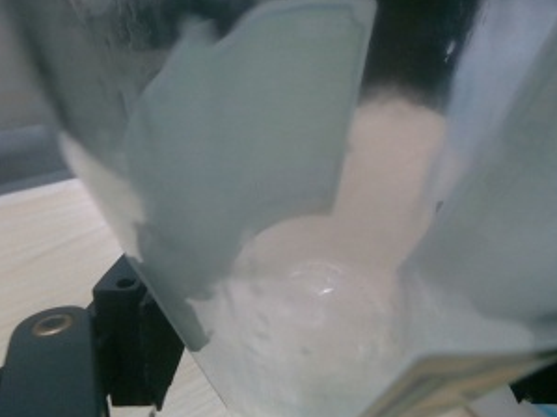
Operator: Is pixel column 36, row 222 nearer the camera than pixel column 6, row 315, or is it the reverse? Use a full sentence.
Robot: Comparing how far pixel column 36, row 222 and pixel column 6, row 315 are from the camera, the nearer is pixel column 6, row 315.
Operator: depth of pixel column 67, row 220
Use a full sentence.
Robot: By my estimate, pixel column 67, row 220 is 15.4 inches from the camera.
Operator: What distance separates pixel column 58, row 280 from the camera? Use a full sentence.
Robot: The camera sees pixel column 58, row 280 at a depth of 13.0 inches.
Operator: Which one is deeper in the image, pixel column 97, row 255 or pixel column 136, row 352? Use a full sentence.
Robot: From the camera's viewpoint, the farther of pixel column 136, row 352 and pixel column 97, row 255 is pixel column 97, row 255.
